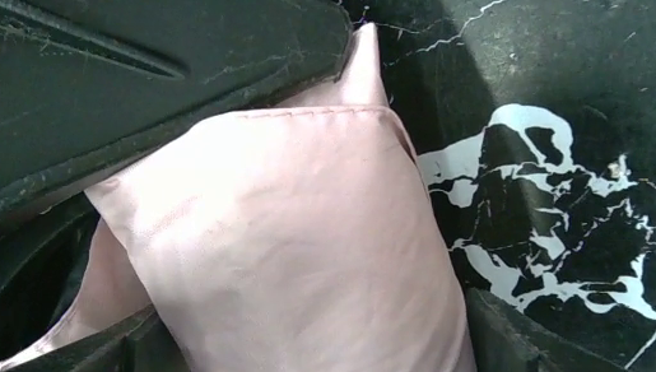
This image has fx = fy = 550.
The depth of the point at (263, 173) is 10.9 centimetres.
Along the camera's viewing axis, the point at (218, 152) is 10.8 centimetres out.
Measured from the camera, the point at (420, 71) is 14.3 centimetres away.
